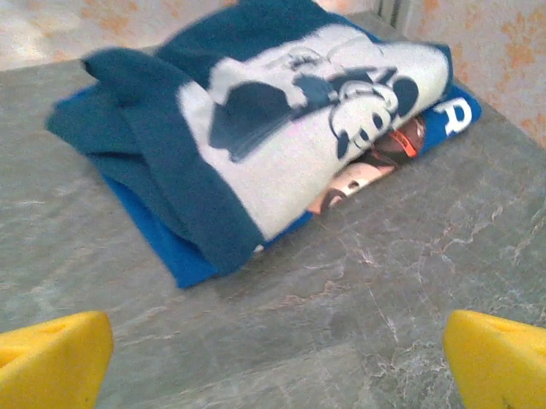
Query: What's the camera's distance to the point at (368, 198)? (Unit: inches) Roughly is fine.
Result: 9in
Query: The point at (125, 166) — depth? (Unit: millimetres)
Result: 211mm
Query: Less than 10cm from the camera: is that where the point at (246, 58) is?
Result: no
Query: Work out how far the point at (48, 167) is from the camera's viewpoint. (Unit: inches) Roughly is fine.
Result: 10in
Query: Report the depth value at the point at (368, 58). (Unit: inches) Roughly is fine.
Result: 9in
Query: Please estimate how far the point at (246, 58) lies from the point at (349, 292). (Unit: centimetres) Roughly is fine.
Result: 19cm
